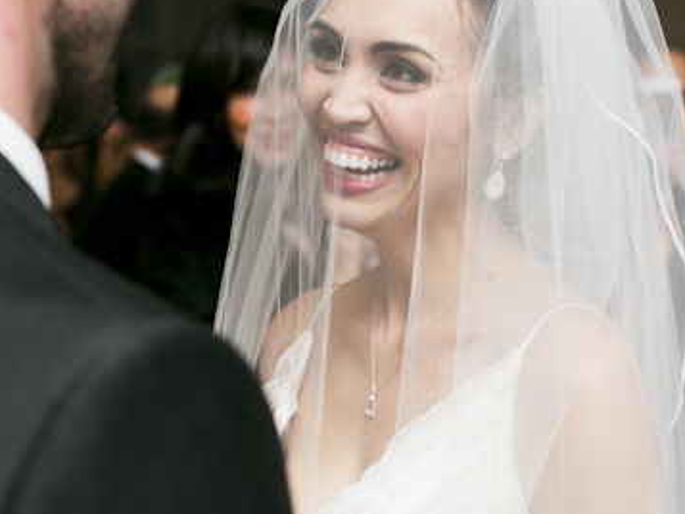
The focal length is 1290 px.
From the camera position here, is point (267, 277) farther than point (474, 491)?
Yes

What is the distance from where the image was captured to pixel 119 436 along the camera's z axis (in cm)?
67

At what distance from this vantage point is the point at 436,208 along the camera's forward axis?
1.72 metres

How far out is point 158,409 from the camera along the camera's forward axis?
682 mm

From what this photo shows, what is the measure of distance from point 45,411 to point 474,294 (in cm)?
104

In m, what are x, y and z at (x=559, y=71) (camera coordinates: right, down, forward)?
(0.28, -0.24, 1.64)

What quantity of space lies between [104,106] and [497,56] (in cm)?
86

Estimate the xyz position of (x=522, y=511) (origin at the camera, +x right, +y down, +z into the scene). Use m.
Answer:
(0.22, 0.31, 1.55)

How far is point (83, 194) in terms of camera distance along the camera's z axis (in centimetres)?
393

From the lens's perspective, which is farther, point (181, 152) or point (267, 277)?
point (181, 152)

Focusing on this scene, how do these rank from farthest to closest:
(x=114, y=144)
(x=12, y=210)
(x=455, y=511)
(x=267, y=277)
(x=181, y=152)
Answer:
(x=114, y=144) > (x=181, y=152) > (x=267, y=277) > (x=455, y=511) > (x=12, y=210)

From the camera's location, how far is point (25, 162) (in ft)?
2.61

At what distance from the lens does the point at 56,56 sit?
2.73 ft

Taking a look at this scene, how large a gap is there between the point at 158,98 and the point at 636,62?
288 cm

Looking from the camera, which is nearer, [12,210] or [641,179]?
[12,210]

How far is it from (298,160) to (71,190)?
83.3 inches

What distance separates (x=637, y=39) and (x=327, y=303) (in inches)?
23.3

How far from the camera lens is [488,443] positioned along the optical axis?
1.59 meters

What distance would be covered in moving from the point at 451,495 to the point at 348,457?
0.22 m

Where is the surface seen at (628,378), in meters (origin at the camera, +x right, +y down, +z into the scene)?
(0.35, 0.15, 1.56)

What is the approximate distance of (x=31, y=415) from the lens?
0.67 metres

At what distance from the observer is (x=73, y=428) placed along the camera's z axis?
0.66m

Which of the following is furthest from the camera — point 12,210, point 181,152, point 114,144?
point 114,144
